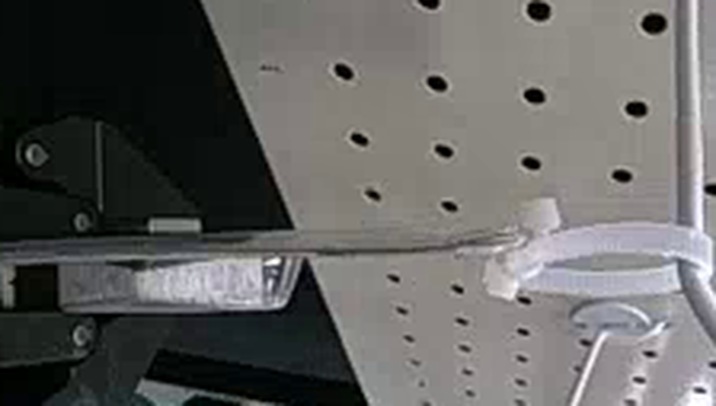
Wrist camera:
Operator: Of the hook at (688,123) and the spot at (20,27), which lies nearer to the camera?
Robot: The nearer one is the hook at (688,123).
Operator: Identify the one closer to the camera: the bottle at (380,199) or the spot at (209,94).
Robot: I can't see the bottle here.
